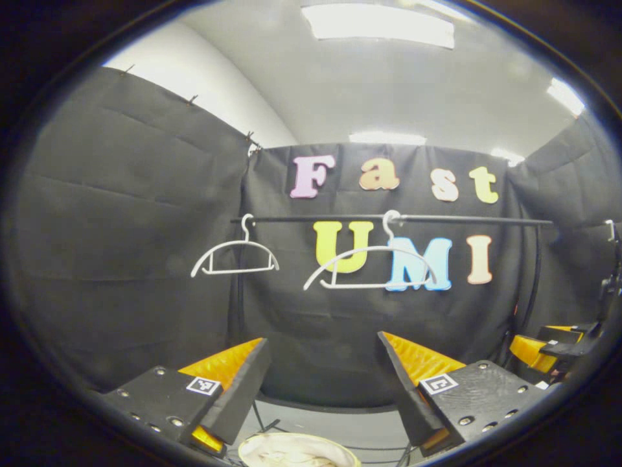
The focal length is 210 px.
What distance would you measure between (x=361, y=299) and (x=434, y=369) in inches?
39.17

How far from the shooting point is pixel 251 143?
1507 millimetres

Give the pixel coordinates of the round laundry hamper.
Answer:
(295, 450)

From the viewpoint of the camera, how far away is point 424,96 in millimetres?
1698

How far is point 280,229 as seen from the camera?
4.053 feet

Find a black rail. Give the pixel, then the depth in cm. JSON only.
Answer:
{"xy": [457, 220], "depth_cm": 49.2}

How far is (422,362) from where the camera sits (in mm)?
95

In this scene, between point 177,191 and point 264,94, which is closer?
point 177,191

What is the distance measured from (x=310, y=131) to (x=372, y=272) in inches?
112.27

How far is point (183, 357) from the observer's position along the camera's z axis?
0.761 m

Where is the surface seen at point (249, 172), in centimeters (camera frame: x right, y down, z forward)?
(-44.9, -50.6, 140.7)

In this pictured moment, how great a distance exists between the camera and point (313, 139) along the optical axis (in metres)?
3.153

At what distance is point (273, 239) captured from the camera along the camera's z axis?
1.229 m

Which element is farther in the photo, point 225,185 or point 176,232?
point 225,185

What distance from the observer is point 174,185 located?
0.901 metres

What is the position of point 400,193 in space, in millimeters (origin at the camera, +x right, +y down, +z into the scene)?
(520, -268, 1116)

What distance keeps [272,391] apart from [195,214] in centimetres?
138.2

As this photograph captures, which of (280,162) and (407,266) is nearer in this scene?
(407,266)

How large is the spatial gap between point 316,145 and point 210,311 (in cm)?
140.3
